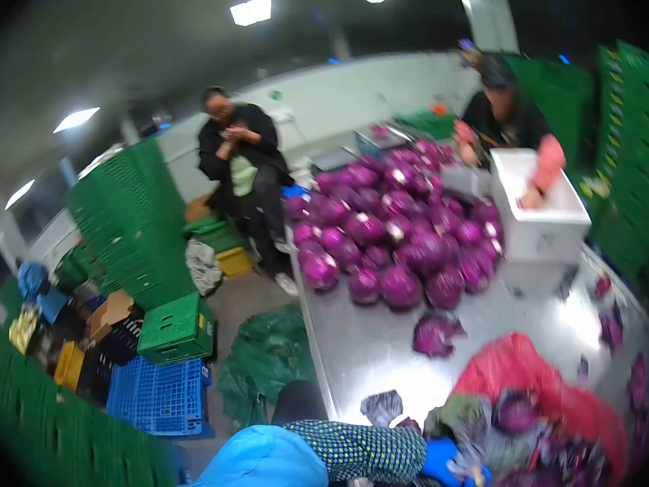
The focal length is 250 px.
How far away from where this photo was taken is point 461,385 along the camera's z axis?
46.1cm

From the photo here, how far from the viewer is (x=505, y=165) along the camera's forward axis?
2.554ft

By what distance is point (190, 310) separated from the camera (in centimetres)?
159.3

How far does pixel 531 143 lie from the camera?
77.8 cm

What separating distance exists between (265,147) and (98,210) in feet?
3.988

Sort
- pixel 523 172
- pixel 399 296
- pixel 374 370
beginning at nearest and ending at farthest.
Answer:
pixel 374 370
pixel 399 296
pixel 523 172

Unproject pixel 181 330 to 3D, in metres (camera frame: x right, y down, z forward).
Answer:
(-0.974, 0.596, 1.420)

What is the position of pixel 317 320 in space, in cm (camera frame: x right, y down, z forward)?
(-2.2, 24.5, 76.3)

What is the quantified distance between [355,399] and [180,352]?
1472mm

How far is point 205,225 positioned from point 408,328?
1945mm

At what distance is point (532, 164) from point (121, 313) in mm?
2783

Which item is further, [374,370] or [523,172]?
[523,172]

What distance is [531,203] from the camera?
655 mm

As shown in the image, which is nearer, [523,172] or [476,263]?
[476,263]

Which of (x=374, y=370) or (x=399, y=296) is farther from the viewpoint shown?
(x=399, y=296)

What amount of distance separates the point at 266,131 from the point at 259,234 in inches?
29.94

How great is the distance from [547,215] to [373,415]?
82.5cm

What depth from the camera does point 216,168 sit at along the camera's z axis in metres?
1.483

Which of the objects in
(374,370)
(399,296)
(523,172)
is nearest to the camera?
(374,370)

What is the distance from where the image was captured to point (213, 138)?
133.7cm

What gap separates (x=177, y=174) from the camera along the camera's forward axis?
15.591 feet

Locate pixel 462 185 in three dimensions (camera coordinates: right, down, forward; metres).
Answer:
(0.528, -0.220, 0.832)

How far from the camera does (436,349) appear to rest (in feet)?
1.887
